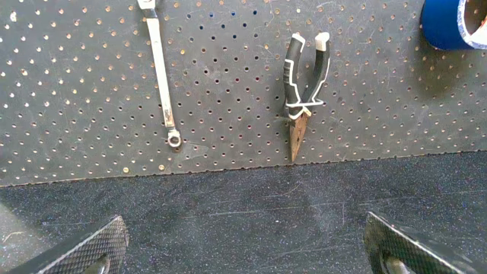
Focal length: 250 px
How far is the pliers at x=301, y=101 beyond where the jaws currently end, along the gripper axis (cm)?
Answer:
24 centimetres ahead.
How far is the wrench at x=173, y=132 beyond where the jaws currently end, along the gripper axis (cm)?
Answer:
23 centimetres ahead.
How far is the blue tape roll at x=447, y=34 beyond where the jaws currently end, along the gripper axis (cm)?
Answer:
24 centimetres ahead.
How far is the wrench at x=173, y=132 laterally from where the fingertips are (cm)?
Answer:
11 centimetres to the left, more or less.
